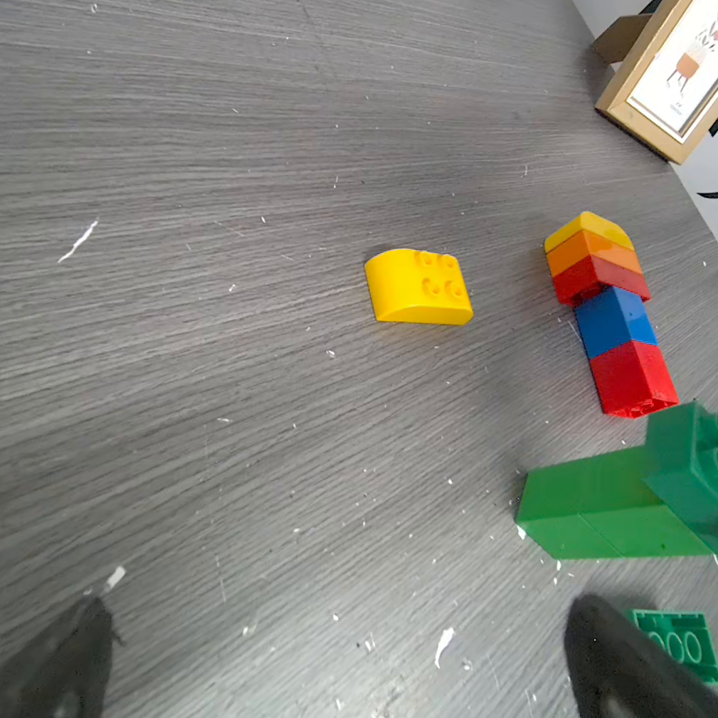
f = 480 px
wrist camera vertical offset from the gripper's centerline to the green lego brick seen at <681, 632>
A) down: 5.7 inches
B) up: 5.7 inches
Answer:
A) down: 5.7 inches
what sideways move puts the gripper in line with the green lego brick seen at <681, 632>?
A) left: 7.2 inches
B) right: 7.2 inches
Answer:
B) right: 7.2 inches
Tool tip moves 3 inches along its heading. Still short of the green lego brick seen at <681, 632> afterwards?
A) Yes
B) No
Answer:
A) Yes
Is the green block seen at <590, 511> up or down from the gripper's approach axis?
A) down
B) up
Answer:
A) down
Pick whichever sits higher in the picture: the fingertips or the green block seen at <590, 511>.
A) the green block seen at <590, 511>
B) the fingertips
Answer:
A) the green block seen at <590, 511>
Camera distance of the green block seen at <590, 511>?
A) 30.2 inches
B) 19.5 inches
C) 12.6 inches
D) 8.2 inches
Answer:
D) 8.2 inches
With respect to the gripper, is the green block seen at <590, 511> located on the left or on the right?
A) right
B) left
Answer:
A) right
